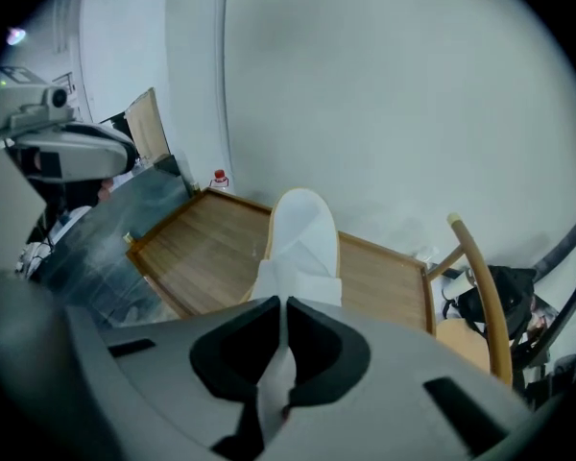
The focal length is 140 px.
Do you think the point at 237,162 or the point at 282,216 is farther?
the point at 237,162

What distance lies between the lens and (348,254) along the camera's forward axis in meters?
0.305

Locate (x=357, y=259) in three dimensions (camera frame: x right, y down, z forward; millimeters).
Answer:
(151, 64, 297)

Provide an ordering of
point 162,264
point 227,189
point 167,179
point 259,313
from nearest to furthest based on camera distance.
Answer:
point 259,313 → point 162,264 → point 167,179 → point 227,189

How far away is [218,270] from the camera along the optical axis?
0.256m

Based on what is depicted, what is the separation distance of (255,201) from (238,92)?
0.389 meters

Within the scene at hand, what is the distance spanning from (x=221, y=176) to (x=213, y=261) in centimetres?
30.2

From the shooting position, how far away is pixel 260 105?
330 millimetres

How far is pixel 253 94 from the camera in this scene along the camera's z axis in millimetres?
310

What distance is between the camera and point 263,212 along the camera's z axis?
0.370 m

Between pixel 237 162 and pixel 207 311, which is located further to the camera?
pixel 237 162

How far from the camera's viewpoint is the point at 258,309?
0.271ft

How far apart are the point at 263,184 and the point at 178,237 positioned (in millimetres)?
339

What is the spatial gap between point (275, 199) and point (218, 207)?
9.22 inches

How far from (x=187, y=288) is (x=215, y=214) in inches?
7.77

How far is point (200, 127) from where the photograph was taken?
0.336 m

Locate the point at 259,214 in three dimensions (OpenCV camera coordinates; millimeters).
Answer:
(-72, -40, 365)

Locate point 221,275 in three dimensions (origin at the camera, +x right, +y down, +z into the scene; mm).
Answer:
(-123, 84, 251)

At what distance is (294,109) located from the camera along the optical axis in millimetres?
318

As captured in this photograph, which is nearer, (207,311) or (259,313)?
(259,313)

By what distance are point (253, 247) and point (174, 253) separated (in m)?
0.178

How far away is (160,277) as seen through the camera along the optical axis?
22.4 centimetres

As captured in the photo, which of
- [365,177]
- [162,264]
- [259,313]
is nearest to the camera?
[259,313]
